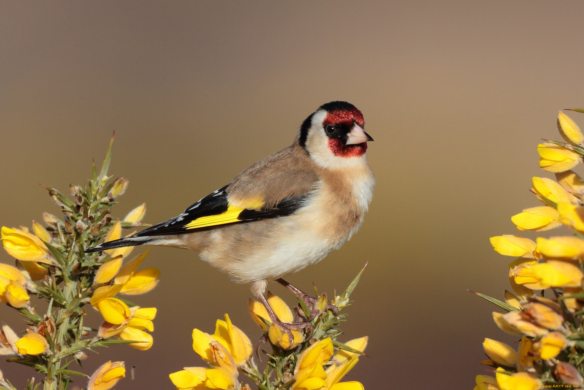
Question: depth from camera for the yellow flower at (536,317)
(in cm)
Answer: 29.9 centimetres

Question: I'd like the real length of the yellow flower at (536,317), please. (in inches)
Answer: 0.8 inches

